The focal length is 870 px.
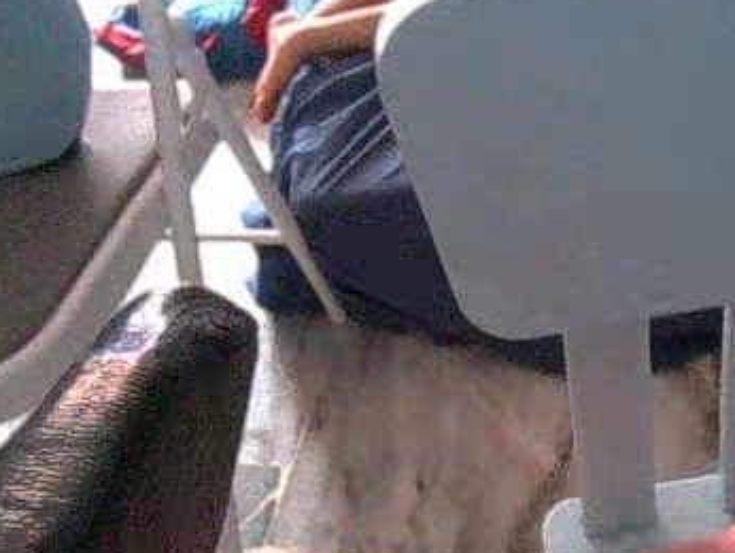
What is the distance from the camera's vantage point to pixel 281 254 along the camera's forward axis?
1002 mm

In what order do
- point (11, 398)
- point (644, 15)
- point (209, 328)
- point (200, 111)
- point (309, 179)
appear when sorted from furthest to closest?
point (309, 179) → point (200, 111) → point (11, 398) → point (644, 15) → point (209, 328)

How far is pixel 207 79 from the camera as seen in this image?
73.8cm

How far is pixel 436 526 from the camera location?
34.80 inches

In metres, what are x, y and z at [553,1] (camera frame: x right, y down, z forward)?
(0.076, -0.112, 0.346)

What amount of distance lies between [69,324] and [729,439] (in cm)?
43.8

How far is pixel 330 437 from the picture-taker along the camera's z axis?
0.99 metres

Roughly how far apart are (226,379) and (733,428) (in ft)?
1.53

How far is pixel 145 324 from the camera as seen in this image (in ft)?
0.29

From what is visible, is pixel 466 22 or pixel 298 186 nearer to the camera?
pixel 466 22

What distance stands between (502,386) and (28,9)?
0.60 metres

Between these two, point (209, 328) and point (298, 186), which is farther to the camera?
point (298, 186)

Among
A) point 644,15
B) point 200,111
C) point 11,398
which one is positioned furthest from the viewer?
point 200,111

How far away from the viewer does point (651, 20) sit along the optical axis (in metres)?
0.35

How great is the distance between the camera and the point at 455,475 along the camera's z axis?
916 millimetres

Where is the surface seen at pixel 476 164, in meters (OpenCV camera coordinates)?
(0.050, -0.050, 0.388)

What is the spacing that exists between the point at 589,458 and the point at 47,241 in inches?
16.60

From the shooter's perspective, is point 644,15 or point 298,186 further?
point 298,186

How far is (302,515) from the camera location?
928mm

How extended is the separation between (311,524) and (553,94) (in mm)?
664

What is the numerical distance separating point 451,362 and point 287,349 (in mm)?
209

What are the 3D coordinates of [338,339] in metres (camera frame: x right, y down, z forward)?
(-0.033, 0.079, 1.078)

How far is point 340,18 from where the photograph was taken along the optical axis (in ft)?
3.51
